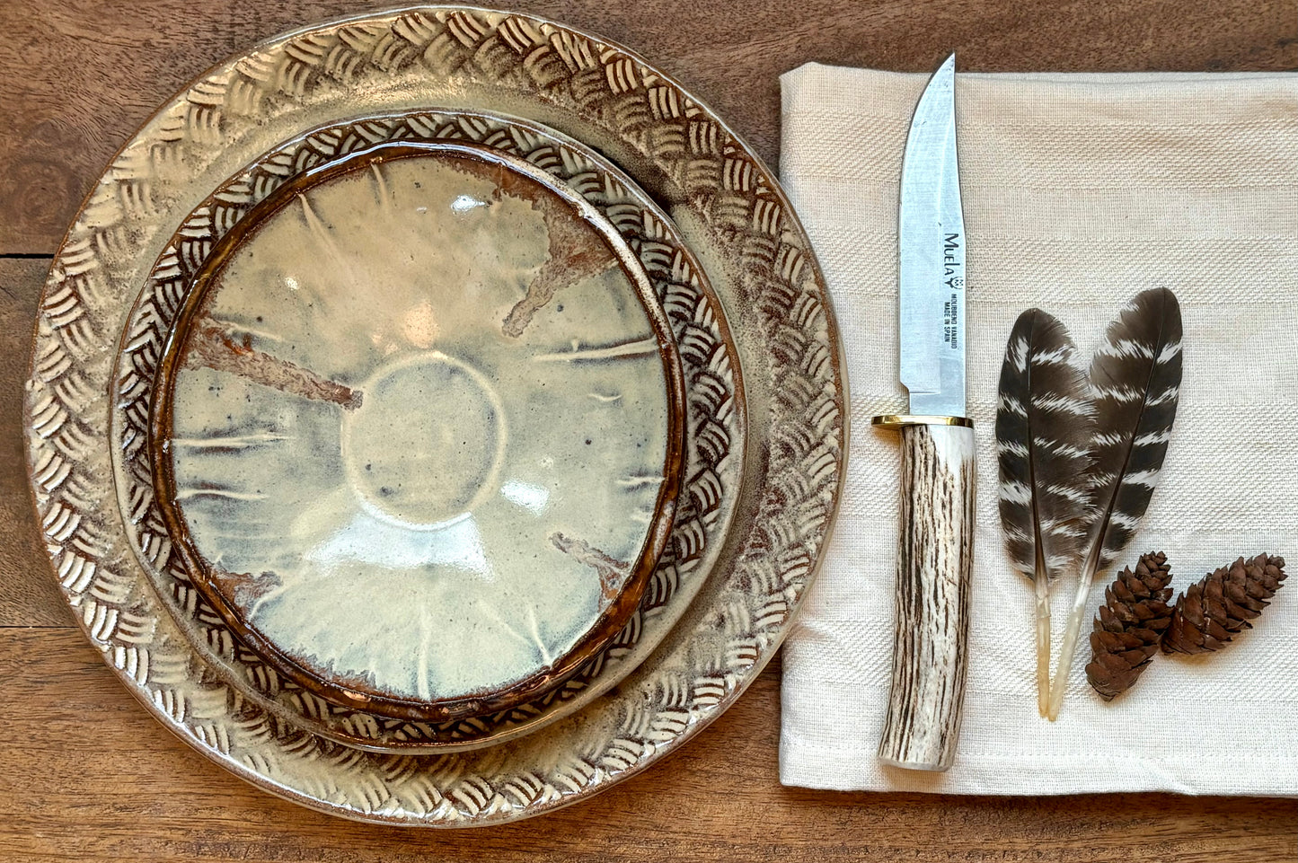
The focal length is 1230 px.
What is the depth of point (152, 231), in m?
0.407
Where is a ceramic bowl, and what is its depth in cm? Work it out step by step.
Location: (422, 431)
Edge pixels: (414, 143), (426, 719)
Size in the image = √((426 - 414)² + (719 - 143)²) = 576 px
True size ≈ 18.9 cm
Depth = focal length × true size / size in the image = 1230 × 18.9 / 576 = 40.4 cm
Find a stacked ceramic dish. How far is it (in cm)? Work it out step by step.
Location: (437, 417)
Edge pixels: (254, 780), (612, 47)
Size in the image = √((612 - 254)² + (780 - 47)²) = 816 px
True size ≈ 27.0 cm
Depth = focal length × true size / size in the image = 1230 × 27.0 / 816 = 40.7 cm
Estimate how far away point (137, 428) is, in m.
0.400
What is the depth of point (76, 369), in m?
0.407
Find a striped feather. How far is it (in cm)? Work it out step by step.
Location: (1126, 440)
Edge pixels: (1053, 717), (1158, 288)
Size in the image = √((1158 - 1053)² + (717 - 288)²) = 442 px
True size ≈ 15.6 cm
Depth = focal length × true size / size in the image = 1230 × 15.6 / 442 = 43.4 cm
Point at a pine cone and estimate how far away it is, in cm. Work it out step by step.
Location: (1129, 626)
Edge pixels: (1101, 697), (1160, 551)
Size in the image = √((1160 - 1101)² + (697 - 551)²) = 157 px
True size ≈ 5.5 cm
Depth = focal length × true size / size in the image = 1230 × 5.5 / 157 = 43.1 cm
